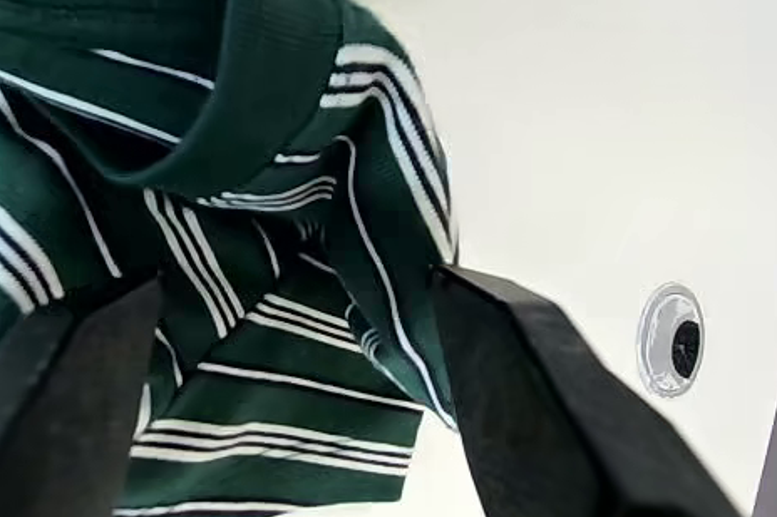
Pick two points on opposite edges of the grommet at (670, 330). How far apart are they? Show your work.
Physical size ≈ 6.2 cm
Opposite edges: (670, 283), (670, 397)
Apparent size = 397 - 283 = 114 px
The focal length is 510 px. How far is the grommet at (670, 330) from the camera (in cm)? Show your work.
Distance = focal length × physical size / apparent size = 510 × 6.2 / 114 = 27.7 cm
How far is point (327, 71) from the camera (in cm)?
8.8
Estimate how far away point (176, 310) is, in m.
0.115
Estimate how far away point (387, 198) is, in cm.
10.6
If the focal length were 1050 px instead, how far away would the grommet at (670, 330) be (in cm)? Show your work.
Distance = focal length × physical size / apparent size = 1050 × 6.2 / 114 = 57.1 cm
